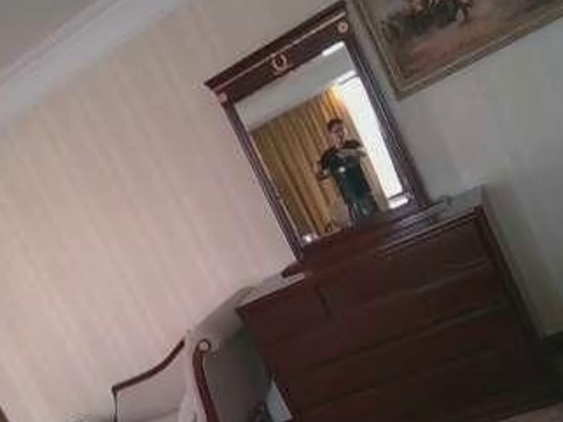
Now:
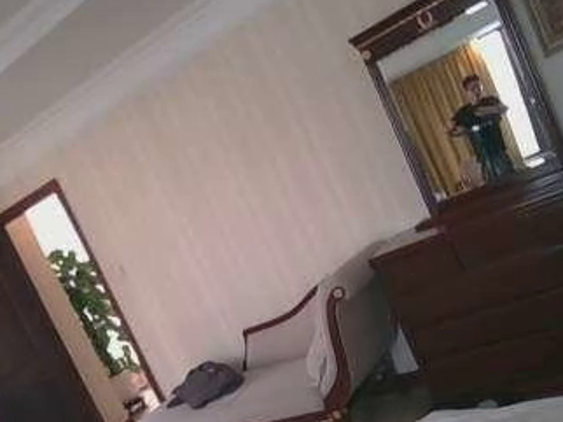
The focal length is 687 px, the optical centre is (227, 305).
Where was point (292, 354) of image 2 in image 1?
[165, 409]
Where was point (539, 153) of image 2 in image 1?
[401, 193]
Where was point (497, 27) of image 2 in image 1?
[355, 71]
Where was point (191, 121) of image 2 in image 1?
[46, 167]
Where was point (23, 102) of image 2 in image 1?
out of view
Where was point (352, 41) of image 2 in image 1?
[207, 83]
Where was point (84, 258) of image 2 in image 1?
out of view
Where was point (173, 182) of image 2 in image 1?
[30, 232]
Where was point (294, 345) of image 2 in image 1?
[166, 400]
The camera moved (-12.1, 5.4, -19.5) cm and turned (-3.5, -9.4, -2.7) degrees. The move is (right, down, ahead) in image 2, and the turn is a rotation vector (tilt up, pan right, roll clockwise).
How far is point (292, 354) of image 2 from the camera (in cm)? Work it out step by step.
Match in image 1: (165, 409)
Lens distortion: small
Without the rotation = (165, 409) rotated by (3.5, 9.4, 2.7) degrees = (274, 366)
Shift in x = 274 - 292 = -18 px
Pixels from centre = 274 - 227 = 47 px
Depth = (focal length * move right - pixels from centre * move ahead) / shift = (687 * (-12.1) - 47 * (-19.5)) / (-18) = (-8312.7 - (-916.5)) / (-18) = -7396.2 / (-18) = 410.9 cm
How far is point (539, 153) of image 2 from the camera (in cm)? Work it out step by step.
Match in image 1: (401, 193)
Lens distortion: small
Without the rotation = (401, 193) rotated by (3.5, 9.4, 2.7) degrees = (537, 153)
Shift in x = 537 - 539 = -2 px, too small to triangulate
Depth: about 315.1 cm
